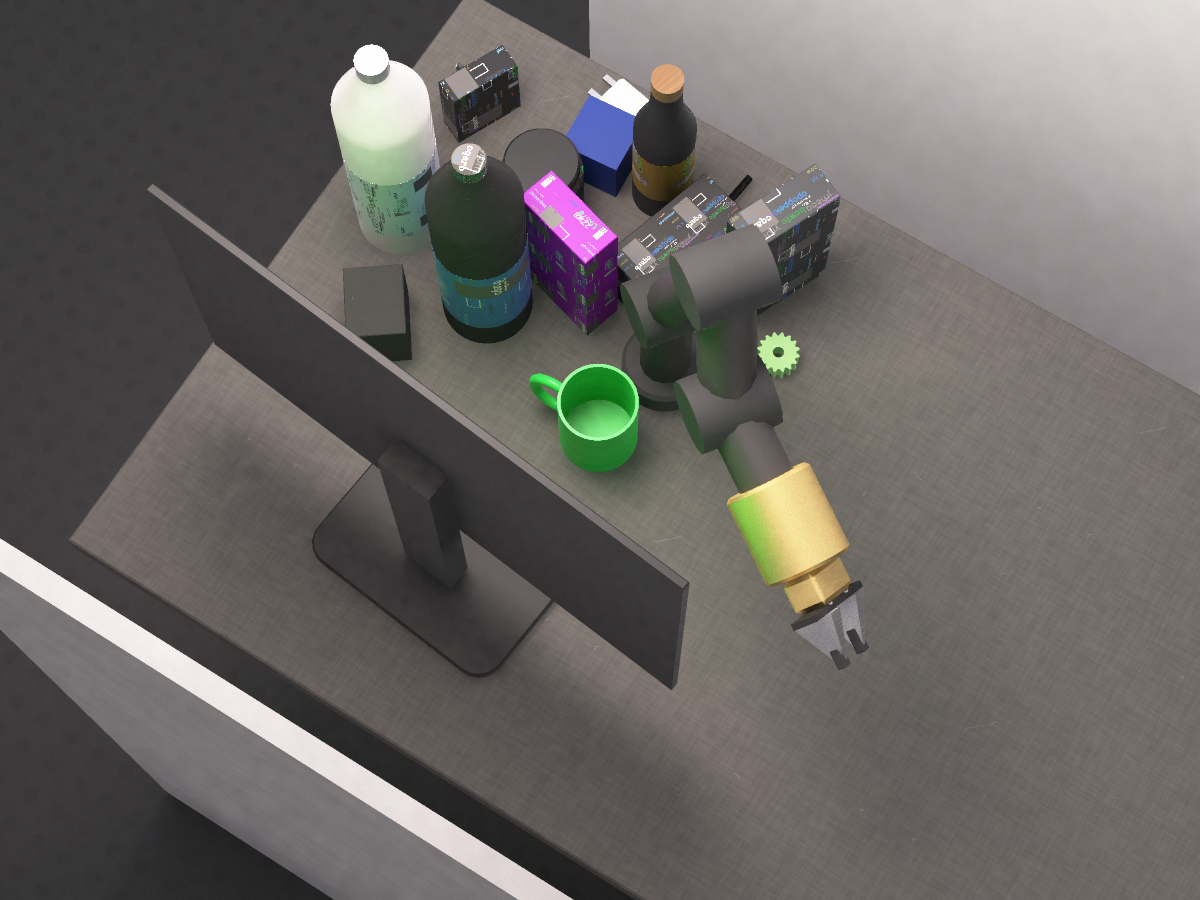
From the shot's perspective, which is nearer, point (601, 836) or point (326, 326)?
point (326, 326)

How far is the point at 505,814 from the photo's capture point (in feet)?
6.669

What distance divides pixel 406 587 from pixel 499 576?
0.087m

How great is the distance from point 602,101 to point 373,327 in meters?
0.324

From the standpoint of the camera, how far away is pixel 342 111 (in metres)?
1.985

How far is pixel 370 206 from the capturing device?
2.118 m

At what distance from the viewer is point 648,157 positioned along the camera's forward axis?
82.88 inches

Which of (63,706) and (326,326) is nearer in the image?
(326,326)

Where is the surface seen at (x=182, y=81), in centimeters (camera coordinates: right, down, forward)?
(-60.4, -53.3, 324.5)

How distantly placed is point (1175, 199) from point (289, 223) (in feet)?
4.326

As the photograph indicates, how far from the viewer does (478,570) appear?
2095 millimetres

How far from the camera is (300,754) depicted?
1.578 metres

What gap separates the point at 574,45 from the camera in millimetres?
3261

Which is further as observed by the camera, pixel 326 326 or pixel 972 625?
pixel 972 625

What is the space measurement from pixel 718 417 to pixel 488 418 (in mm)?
435

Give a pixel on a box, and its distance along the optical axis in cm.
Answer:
(379, 308), 211.6 cm

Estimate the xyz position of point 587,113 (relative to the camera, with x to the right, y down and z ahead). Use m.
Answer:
(-0.012, -0.329, 2.193)

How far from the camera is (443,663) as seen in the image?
6.812 feet
